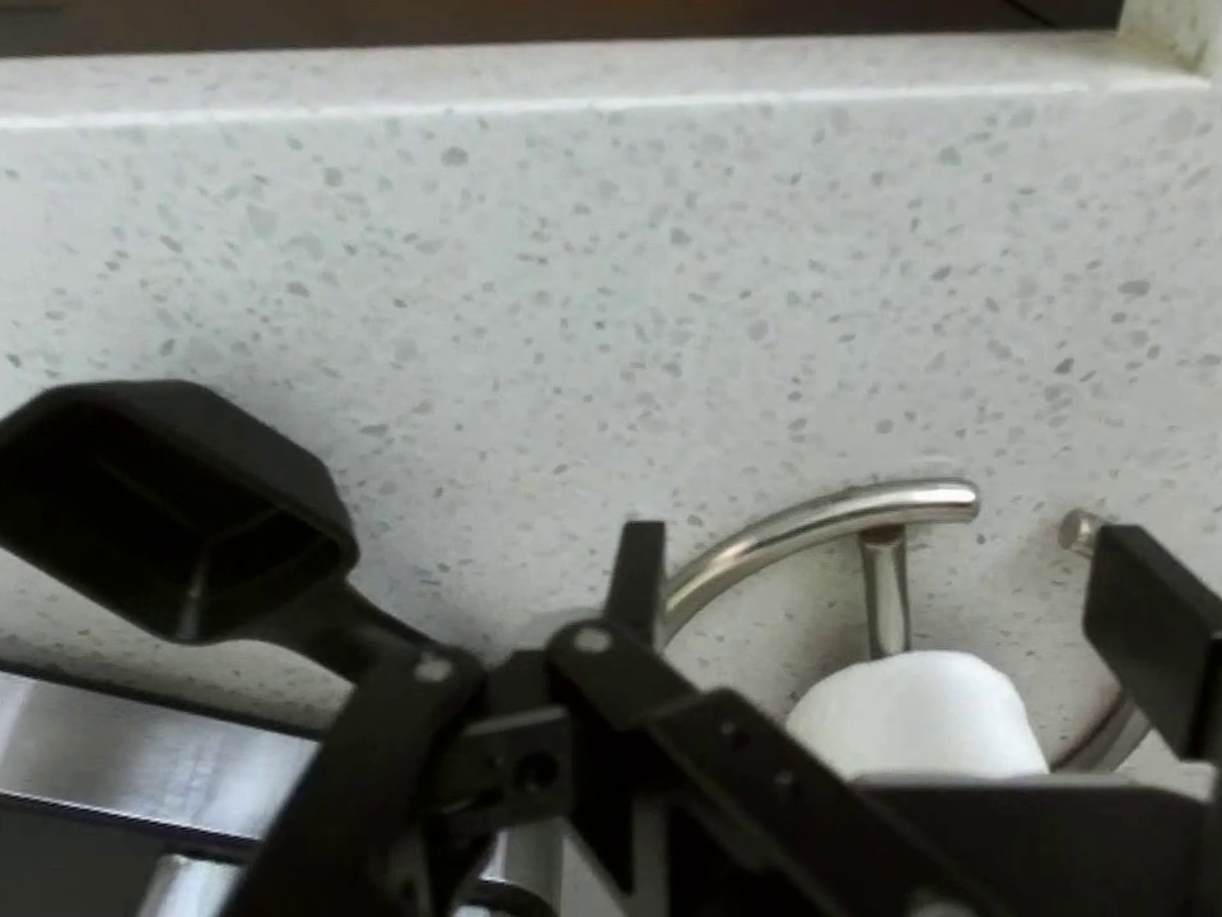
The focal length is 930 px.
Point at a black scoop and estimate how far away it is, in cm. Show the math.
Pixel: (155, 497)
Edges: (12, 414), (391, 636)
Span in the image = √((391 - 12)² + (636 - 414)²) = 439 px
Physical span ≈ 7.4 cm
Depth = focal length × physical span / span in the image = 930 × 7.4 / 439 = 15.7 cm
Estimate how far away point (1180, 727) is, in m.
0.133
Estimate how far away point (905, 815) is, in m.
0.090
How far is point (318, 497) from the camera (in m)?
0.163
